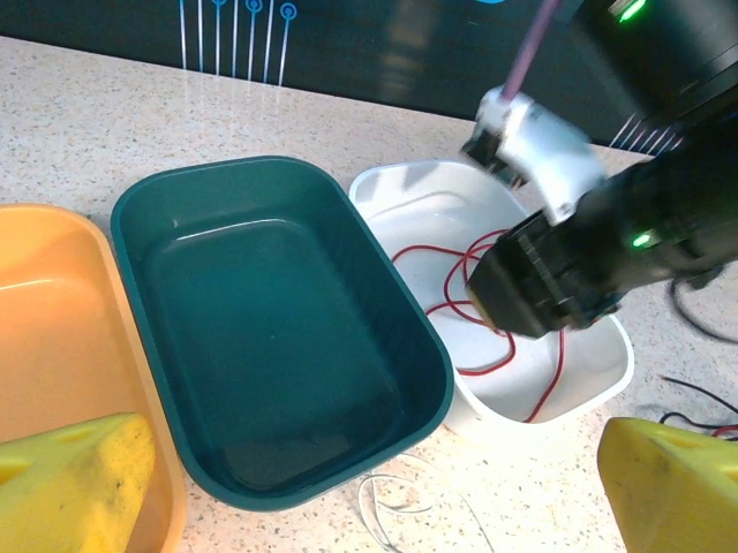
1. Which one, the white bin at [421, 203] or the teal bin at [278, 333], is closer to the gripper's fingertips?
the teal bin
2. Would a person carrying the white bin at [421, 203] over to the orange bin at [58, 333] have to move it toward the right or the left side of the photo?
left
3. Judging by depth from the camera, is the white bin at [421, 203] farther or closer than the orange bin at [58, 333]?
farther
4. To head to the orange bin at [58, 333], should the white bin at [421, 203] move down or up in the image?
down
